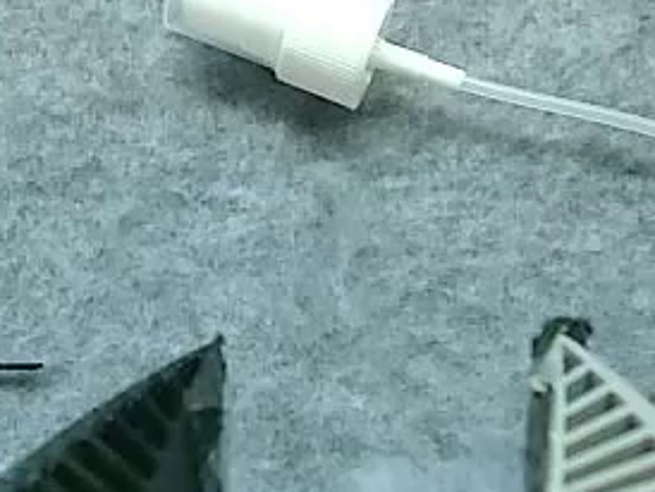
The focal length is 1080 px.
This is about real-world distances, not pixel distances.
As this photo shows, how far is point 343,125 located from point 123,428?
4.36 inches

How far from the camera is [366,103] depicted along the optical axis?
21.5cm

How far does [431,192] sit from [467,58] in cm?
2.9

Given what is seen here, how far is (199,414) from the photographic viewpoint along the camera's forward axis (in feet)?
0.41

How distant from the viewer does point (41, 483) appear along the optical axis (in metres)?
0.10

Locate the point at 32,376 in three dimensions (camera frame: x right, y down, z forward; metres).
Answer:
(-0.057, 0.025, 0.207)

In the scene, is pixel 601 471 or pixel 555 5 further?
pixel 555 5

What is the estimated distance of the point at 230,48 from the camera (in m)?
0.21

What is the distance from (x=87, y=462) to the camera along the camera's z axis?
0.11 meters

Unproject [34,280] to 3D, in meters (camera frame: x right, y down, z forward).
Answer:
(-0.058, 0.007, 0.212)

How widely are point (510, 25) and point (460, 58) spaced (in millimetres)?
12

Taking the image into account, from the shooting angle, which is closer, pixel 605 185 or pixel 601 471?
pixel 601 471

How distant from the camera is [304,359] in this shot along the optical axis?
0.670ft

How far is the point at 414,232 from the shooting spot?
20.9 centimetres

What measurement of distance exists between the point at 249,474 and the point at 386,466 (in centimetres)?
2.5

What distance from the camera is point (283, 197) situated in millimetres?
212

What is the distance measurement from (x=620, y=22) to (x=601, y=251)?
0.05 m

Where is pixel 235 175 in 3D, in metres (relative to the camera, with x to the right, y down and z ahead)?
(-0.018, -0.014, 0.214)

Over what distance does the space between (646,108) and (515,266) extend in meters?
0.04

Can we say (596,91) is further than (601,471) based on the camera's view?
Yes

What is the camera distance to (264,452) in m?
0.20
